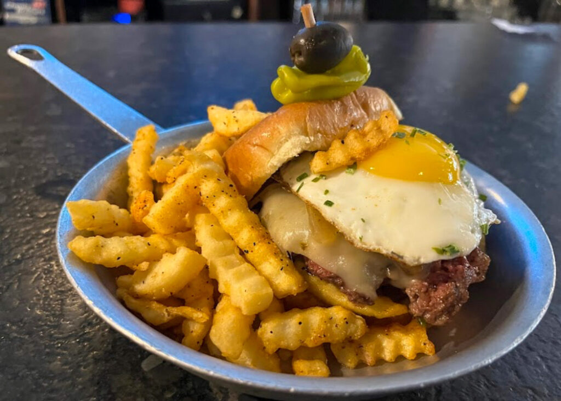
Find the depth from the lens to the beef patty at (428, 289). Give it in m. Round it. Roughly 0.37 metres from the viewpoint.
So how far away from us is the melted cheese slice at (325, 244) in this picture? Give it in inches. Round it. 15 inches from the camera.
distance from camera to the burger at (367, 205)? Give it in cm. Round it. Around 37 centimetres.
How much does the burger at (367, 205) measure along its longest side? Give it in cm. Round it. It's 13 centimetres long.
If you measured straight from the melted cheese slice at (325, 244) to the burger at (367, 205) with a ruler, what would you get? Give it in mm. Just about 31 millimetres.
